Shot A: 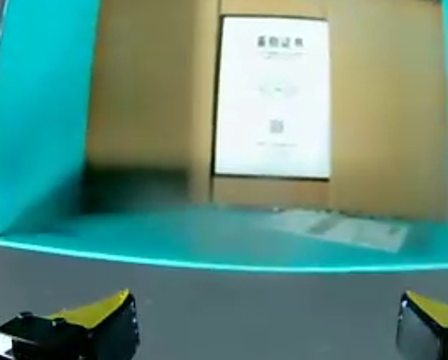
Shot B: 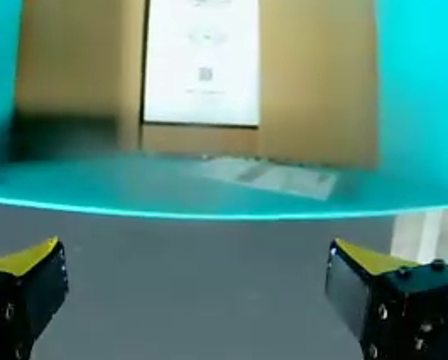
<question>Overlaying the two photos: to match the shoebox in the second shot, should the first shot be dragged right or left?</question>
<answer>left</answer>
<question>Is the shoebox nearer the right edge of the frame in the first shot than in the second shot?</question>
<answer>yes</answer>
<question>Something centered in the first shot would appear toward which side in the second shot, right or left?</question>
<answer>left</answer>
